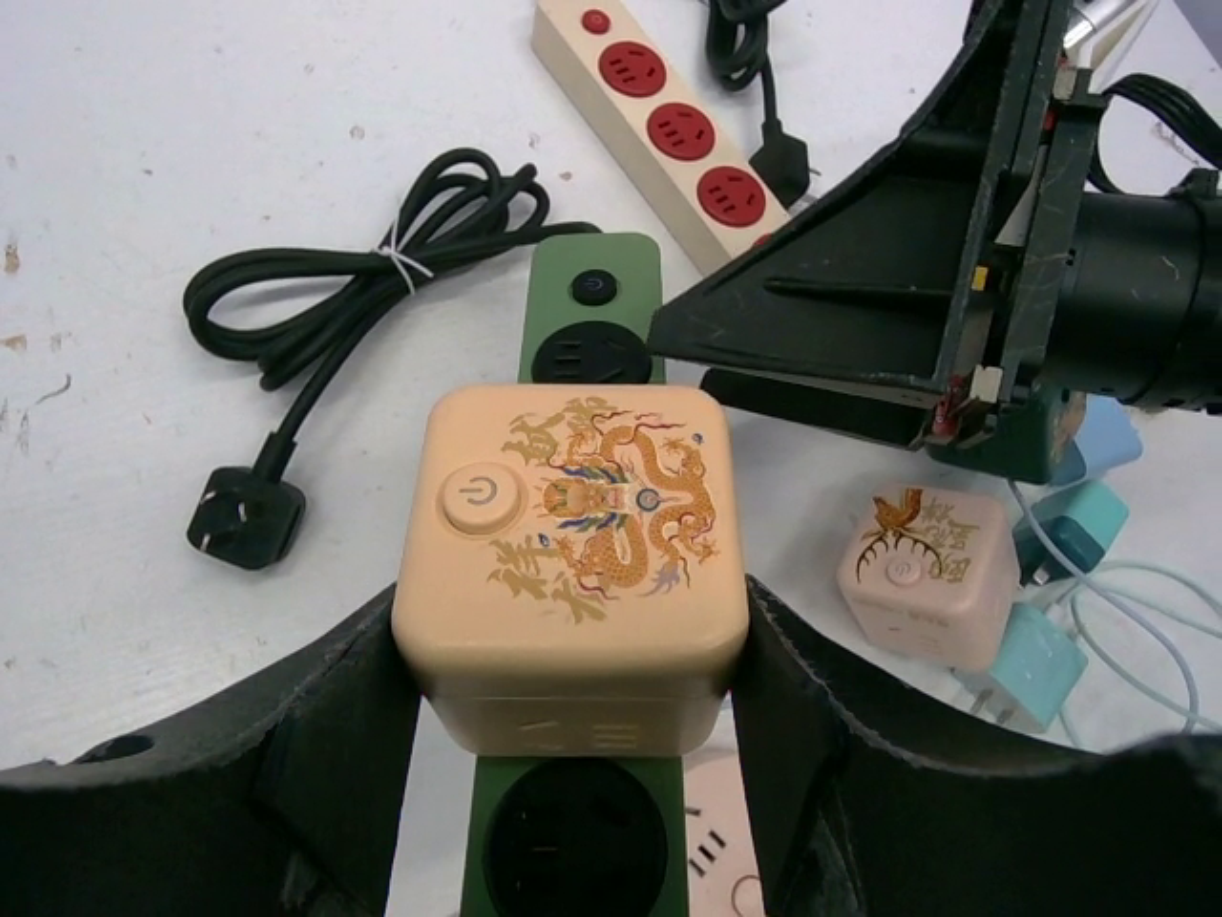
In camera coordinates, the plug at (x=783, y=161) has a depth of 15.4 in.
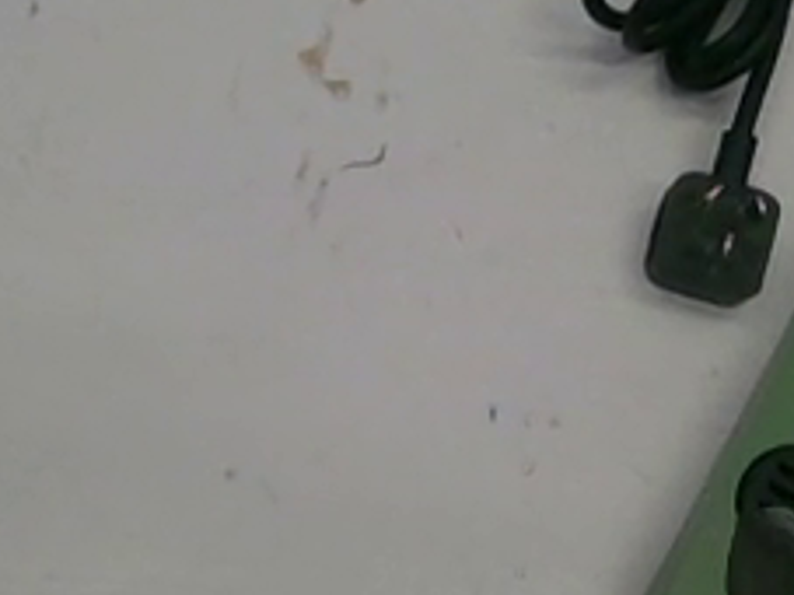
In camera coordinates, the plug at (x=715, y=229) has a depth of 15.8 in.
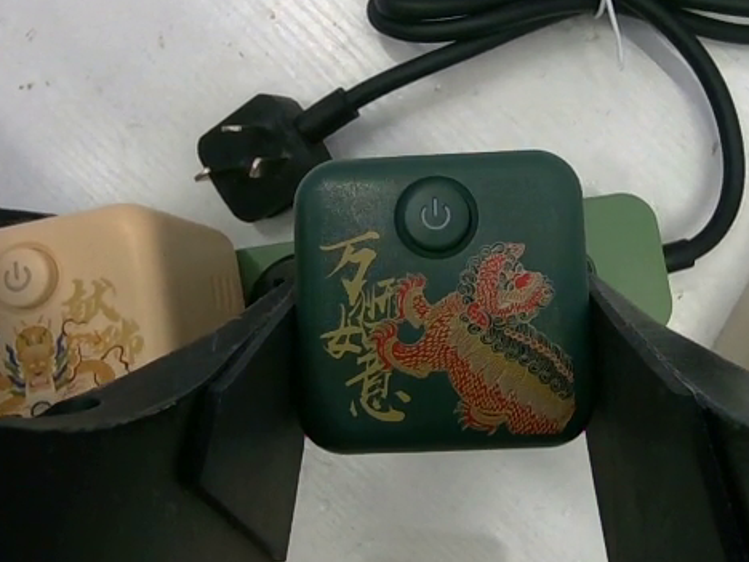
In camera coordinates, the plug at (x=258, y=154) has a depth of 7.6 in.
